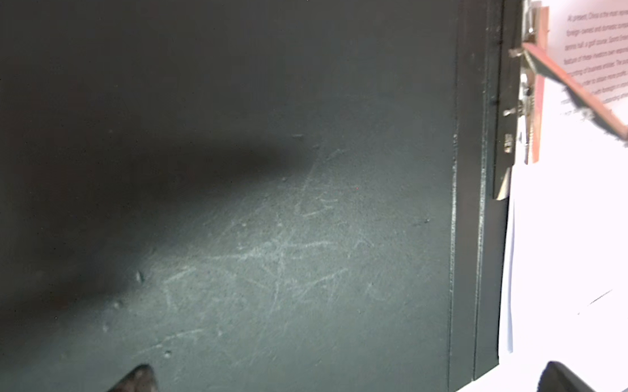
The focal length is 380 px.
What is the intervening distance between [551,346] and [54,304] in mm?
280

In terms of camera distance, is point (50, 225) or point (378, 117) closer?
point (50, 225)

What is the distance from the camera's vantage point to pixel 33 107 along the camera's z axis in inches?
4.06

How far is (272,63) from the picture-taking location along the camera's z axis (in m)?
0.125

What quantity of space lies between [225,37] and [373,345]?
137 mm

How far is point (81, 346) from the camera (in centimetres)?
12.5

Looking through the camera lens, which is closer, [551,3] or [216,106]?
[216,106]

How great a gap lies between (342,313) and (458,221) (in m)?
0.070

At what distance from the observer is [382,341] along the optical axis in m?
0.180

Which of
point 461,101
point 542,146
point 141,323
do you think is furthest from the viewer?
point 542,146

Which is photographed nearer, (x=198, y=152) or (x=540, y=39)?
(x=198, y=152)

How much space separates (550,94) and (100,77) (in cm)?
20.1

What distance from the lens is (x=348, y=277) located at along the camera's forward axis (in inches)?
6.38

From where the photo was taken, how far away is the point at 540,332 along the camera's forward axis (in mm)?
242

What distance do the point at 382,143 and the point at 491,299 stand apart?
118mm

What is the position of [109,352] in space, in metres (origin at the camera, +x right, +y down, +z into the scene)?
(-0.064, 0.046, 0.129)

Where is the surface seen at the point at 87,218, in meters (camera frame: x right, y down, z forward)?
(-0.064, 0.006, 0.115)

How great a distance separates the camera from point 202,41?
0.115 metres

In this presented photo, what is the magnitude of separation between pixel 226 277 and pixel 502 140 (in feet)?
0.464

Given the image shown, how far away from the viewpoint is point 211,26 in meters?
0.115

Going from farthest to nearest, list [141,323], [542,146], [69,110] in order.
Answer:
[542,146] → [141,323] → [69,110]

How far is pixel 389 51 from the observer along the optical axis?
0.142m

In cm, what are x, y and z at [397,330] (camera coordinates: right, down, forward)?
(4.0, 5.9, 18.3)
